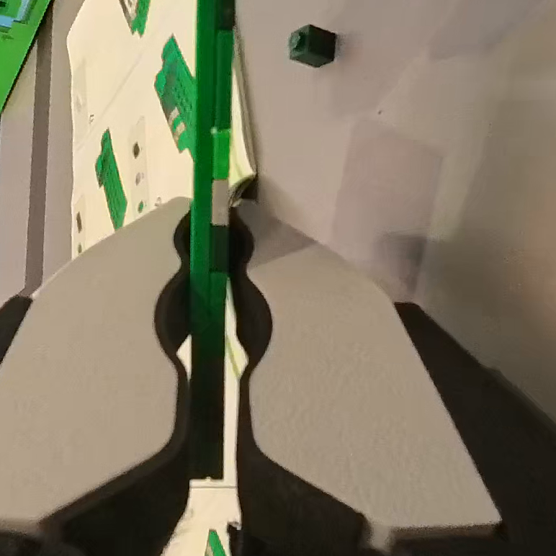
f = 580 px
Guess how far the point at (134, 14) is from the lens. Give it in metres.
It's 0.281 m away.

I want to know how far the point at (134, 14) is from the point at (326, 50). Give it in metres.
My estimate is 0.166 m.

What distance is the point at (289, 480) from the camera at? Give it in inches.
Around 2.8 in.

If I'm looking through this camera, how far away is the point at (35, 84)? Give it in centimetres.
Roughly 45.7 cm.

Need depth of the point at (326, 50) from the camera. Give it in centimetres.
It's roughly 15.9 cm from the lens.

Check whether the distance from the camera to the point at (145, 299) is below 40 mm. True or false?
false

